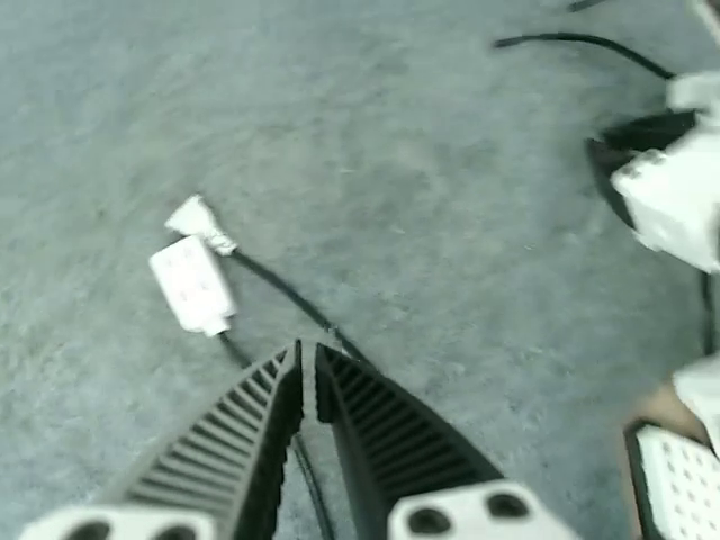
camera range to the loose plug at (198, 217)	30.9 cm
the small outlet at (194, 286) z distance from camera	28.1 cm
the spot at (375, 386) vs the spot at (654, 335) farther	The spot at (654, 335)
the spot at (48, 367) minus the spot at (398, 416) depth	19.4 cm
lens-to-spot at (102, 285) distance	30.2 cm
